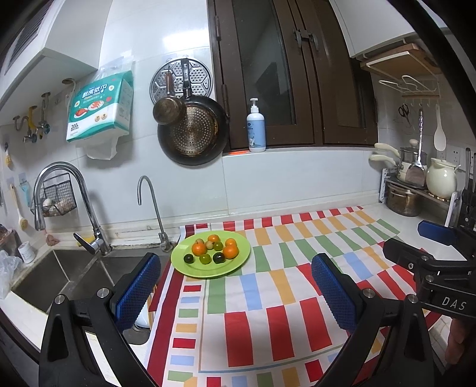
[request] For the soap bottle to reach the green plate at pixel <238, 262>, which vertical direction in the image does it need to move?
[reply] down
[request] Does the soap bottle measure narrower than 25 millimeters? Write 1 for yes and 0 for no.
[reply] 0
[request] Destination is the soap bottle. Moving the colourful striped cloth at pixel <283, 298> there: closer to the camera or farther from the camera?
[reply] farther
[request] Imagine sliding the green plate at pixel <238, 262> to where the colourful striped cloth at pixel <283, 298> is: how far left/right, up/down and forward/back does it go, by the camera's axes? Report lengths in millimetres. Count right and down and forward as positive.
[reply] [89, 46, -107]
